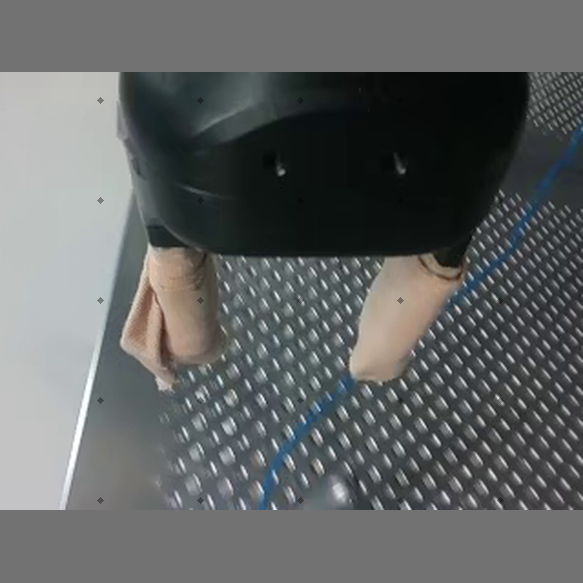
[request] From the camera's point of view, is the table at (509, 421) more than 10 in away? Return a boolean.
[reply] true
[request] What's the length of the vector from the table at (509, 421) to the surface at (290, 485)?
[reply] 7.4 in
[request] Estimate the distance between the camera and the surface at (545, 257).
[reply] 22.0 in
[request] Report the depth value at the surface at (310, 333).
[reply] 16.9 in
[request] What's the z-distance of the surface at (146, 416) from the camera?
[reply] 13.9 in
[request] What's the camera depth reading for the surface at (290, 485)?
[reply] 14.0 in
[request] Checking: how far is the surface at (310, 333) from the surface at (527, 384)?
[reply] 7.3 in
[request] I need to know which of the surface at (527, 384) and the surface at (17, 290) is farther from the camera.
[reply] the surface at (527, 384)
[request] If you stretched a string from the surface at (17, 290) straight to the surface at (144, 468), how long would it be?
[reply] 6.2 in
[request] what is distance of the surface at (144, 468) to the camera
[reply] 13.2 in
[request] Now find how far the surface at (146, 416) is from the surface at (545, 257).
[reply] 16.3 in
